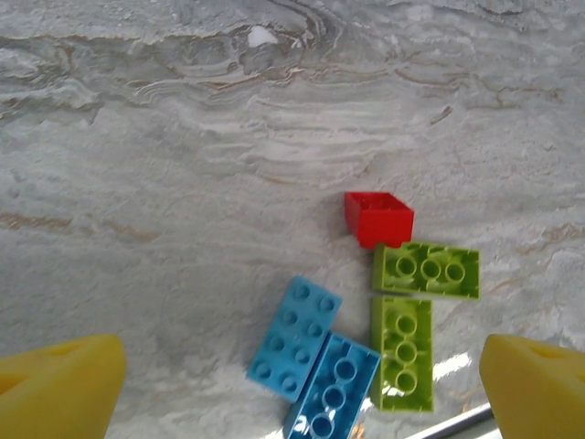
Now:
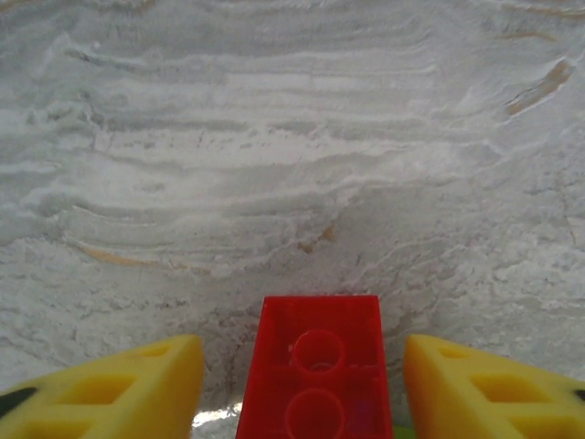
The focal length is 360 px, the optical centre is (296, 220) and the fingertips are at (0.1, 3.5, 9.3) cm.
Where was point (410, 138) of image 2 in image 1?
[394, 133]
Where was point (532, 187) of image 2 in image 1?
[444, 152]
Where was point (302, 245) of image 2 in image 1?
[355, 175]
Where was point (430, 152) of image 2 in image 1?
[402, 138]
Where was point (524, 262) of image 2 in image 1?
[446, 180]
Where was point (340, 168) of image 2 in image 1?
[368, 145]
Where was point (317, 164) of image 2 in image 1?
[359, 143]
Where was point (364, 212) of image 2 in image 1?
[380, 162]
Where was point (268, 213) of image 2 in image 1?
[341, 162]
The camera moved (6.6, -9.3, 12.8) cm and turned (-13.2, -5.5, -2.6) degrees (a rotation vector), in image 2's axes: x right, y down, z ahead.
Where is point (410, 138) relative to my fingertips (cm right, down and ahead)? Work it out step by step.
Match in image 1: (394, 133)
Lens distortion: small
Without the rotation = (394, 133) rotated by (13.2, 5.5, 2.6) degrees = (450, 40)
Parallax in y = 40 − 138 = -98 px
Pixels from centre = 40 − 220 = -180 px
Depth = (focal length × move down − pixels from centre × move ahead) / parallax = (360 × (-9.3) − (-180) × 12.8) / (-98) = (-3348 − (-2304)) / (-98) = -1044 / (-98) = 10.7 cm
Right of the camera = (x − centre x) × depth / focal length = (410 − 296) × 10.7 / 360 = 3.4 cm
Down from the camera = (y − centre y) × depth / focal length = (138 − 220) × 10.7 / 360 = -2.4 cm
Offset = (right, down, depth) − fingertips = (3.4, -2.4, 10.7) − (0.1, 3.5, 9.3) = (3.3, -5.9, 1.4) cm
Between the fingers? no
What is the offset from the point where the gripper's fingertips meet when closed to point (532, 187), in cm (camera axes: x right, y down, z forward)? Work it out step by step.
Match in image 1: (444, 152)
Lens distortion: small
Without the rotation = (444, 152) rotated by (13.2, 5.5, 2.6) degrees = (505, 63)
Parallax in y = 63 − 187 = -124 px
Pixels from centre = 63 − 220 = -157 px
Depth = (focal length × move down − pixels from centre × move ahead) / parallax = (360 × (-9.3) − (-157) × 12.8) / (-124) = (-3348 − (-2009.6)) / (-124) = -1338.4 / (-124) = 10.8 cm
Right of the camera = (x − centre x) × depth / focal length = (532 − 296) × 10.8 / 360 = 7.1 cm
Down from the camera = (y − centre y) × depth / focal length = (187 − 220) × 10.8 / 360 = -1.0 cm
Offset = (right, down, depth) − fingertips = (7.1, -1.0, 10.8) − (0.1, 3.5, 9.3) = (7.0, -4.5, 1.5) cm
Between the fingers? no
